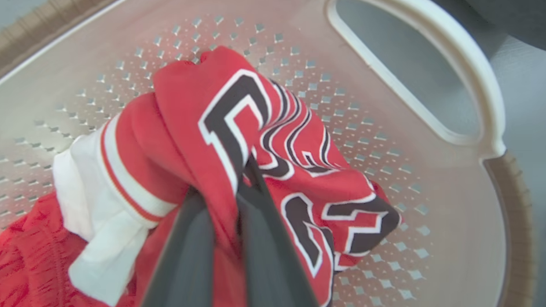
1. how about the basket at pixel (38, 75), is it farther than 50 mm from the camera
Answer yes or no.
yes
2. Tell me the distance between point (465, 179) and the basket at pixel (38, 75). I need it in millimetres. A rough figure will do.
216 mm
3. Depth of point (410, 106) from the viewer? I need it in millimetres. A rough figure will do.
153 mm
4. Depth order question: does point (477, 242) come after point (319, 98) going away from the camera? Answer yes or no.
no
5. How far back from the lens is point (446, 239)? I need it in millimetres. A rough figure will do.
166 mm
